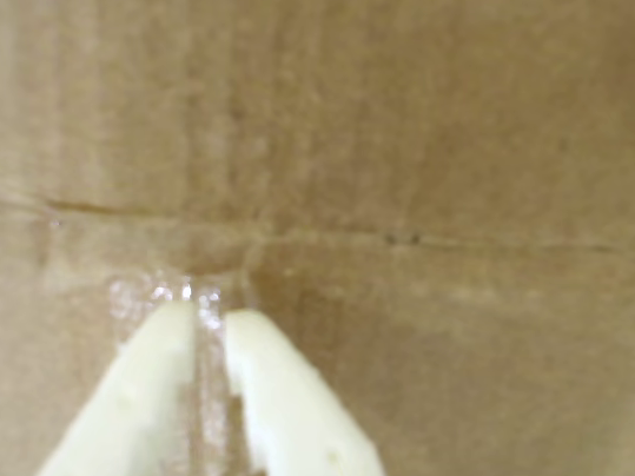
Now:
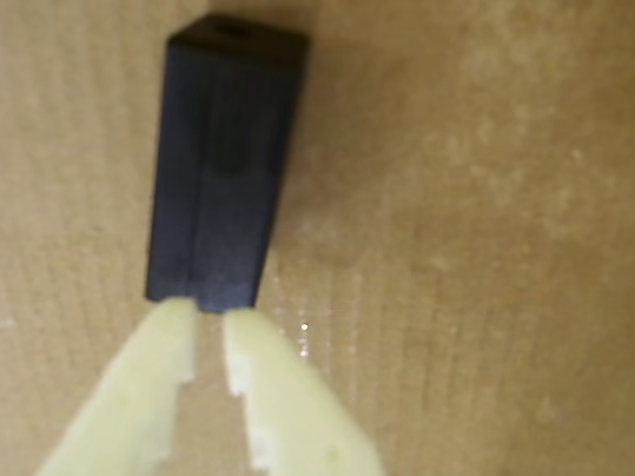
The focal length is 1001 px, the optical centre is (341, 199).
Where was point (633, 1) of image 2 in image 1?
out of view
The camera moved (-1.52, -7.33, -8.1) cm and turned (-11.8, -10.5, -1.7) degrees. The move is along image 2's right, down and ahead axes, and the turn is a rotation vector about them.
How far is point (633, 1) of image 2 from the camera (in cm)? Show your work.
In image 1: out of view, so can't triangulate
Depth ≈ 10.3 cm
